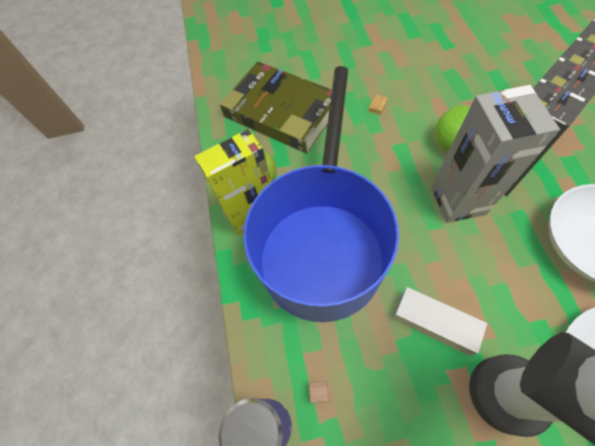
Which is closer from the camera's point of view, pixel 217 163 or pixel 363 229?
pixel 217 163

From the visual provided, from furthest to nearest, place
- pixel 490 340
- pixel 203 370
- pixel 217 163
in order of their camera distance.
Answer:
pixel 203 370 > pixel 490 340 > pixel 217 163

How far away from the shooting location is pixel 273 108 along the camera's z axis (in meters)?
0.675

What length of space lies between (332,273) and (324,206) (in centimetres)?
11.8

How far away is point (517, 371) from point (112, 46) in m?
2.383

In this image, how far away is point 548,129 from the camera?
401 mm

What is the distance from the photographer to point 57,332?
1.352 metres

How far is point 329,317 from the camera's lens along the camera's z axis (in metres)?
0.497

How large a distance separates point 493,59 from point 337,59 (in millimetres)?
313

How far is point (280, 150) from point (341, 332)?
34.3cm

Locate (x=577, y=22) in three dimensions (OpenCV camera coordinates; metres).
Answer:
(0.590, -0.422, 0.764)

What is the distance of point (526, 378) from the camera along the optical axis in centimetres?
35.0

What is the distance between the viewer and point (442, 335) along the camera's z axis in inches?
19.00

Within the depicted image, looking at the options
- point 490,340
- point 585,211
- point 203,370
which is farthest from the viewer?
point 203,370

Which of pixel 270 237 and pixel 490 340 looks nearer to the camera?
pixel 490 340

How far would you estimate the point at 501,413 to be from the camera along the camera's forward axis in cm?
43.5

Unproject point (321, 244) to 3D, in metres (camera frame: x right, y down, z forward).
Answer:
(0.038, 0.035, 0.581)

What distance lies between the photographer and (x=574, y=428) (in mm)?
316

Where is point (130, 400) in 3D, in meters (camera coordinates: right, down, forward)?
(-0.566, 0.600, 1.232)

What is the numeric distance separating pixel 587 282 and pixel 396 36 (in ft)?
1.934

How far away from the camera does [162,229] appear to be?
59.54 inches

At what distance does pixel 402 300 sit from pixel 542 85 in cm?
33.7

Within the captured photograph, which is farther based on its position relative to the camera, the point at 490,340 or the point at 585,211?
the point at 585,211
